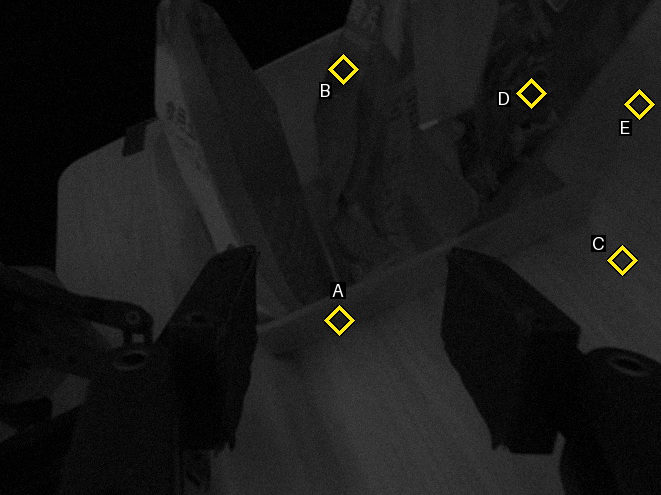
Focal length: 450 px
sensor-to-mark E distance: 30.6cm
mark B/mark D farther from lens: mark B
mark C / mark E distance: 12.7cm
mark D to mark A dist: 14.5cm
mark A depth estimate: 24.9cm
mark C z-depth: 24.9cm
